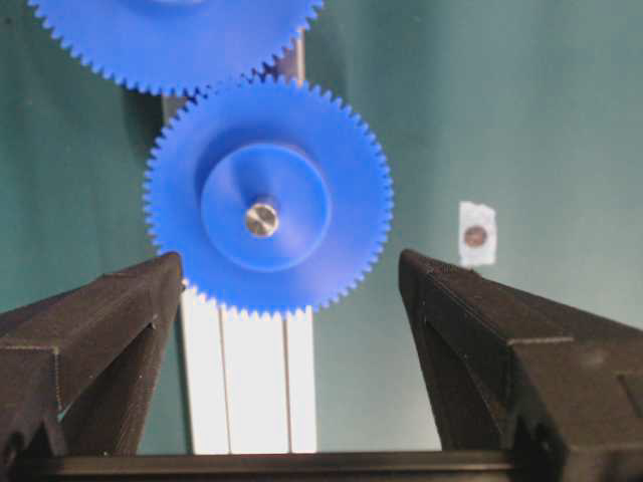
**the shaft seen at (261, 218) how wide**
about 12 millimetres

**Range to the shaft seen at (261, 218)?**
about 234 millimetres

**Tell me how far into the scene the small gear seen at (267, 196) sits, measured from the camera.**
about 248 millimetres

